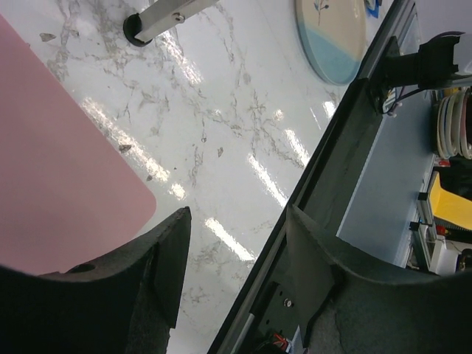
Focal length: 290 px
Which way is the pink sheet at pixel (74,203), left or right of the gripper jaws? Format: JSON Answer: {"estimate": "left"}
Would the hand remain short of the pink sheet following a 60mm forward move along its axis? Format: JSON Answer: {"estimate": false}
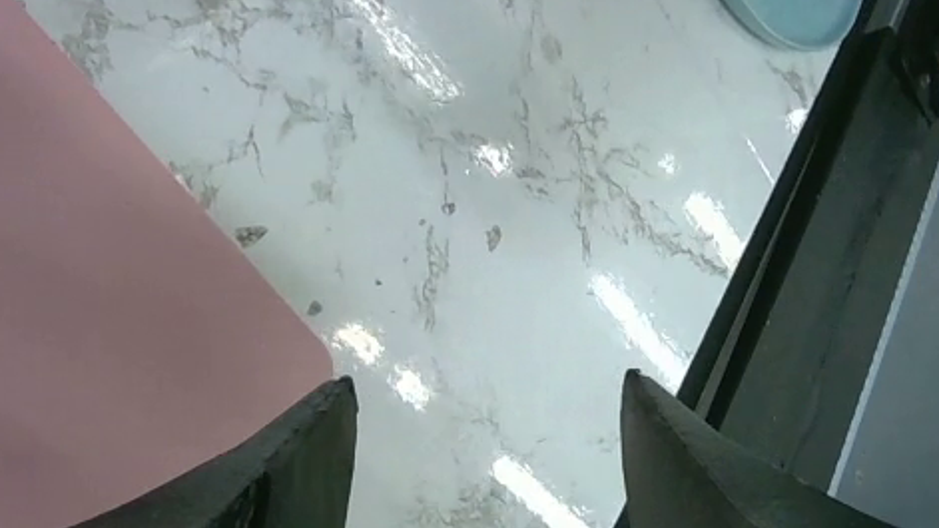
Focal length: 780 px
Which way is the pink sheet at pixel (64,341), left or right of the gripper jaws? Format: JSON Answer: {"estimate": "left"}
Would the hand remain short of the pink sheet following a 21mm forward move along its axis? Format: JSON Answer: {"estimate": true}
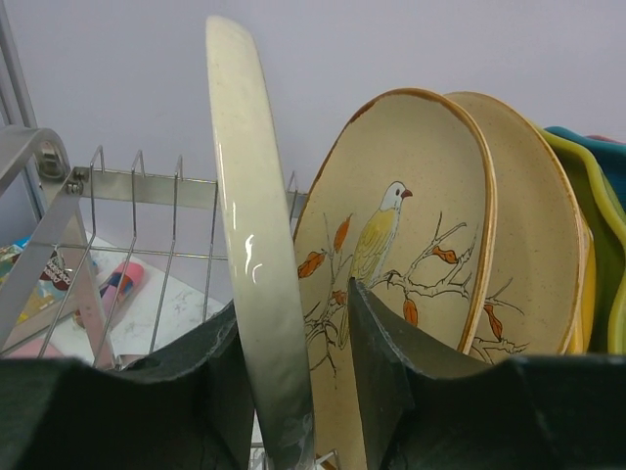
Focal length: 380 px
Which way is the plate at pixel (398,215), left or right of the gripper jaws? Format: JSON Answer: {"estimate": "right"}
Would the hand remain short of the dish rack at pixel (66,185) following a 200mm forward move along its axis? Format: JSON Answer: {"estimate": false}
